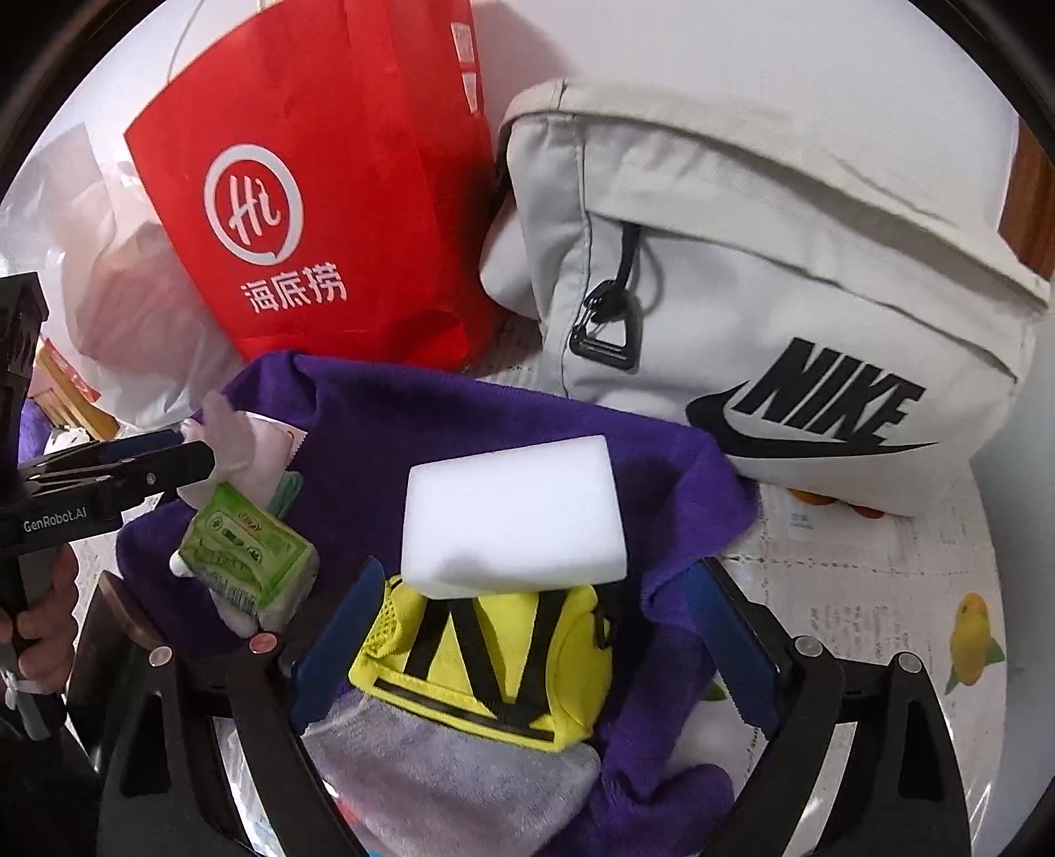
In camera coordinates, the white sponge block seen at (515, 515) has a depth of 140 mm.
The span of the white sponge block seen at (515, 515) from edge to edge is 54 mm.
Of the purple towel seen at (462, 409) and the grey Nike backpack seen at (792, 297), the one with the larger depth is the purple towel.
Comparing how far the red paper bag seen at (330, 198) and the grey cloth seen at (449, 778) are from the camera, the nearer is the grey cloth.
